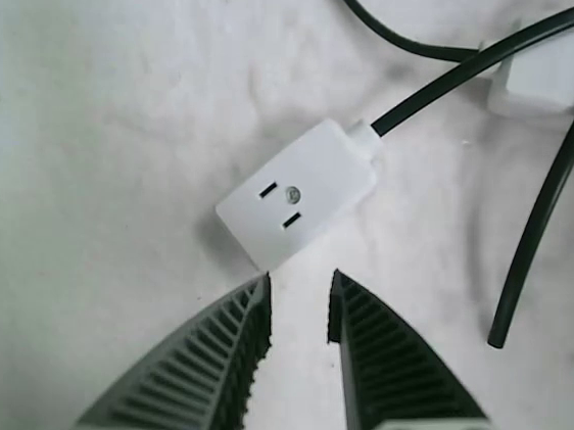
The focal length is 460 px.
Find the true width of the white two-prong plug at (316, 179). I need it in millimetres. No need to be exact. approx. 23 millimetres
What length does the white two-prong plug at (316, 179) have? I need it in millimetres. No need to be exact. approx. 49 millimetres
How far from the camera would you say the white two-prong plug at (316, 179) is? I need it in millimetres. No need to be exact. approx. 127 millimetres
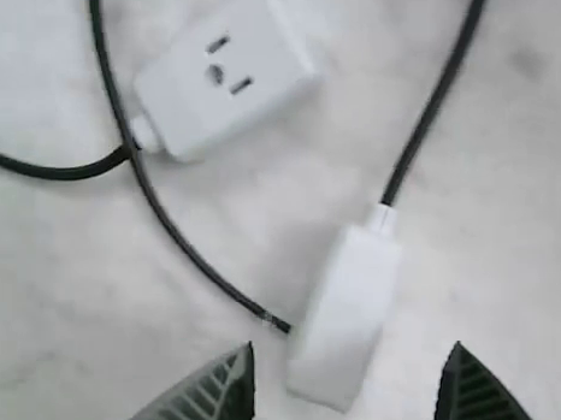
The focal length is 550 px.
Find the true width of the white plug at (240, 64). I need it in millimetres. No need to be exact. approx. 26 millimetres
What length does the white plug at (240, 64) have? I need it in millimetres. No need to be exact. approx. 49 millimetres
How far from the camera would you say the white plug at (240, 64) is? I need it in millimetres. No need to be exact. approx. 126 millimetres
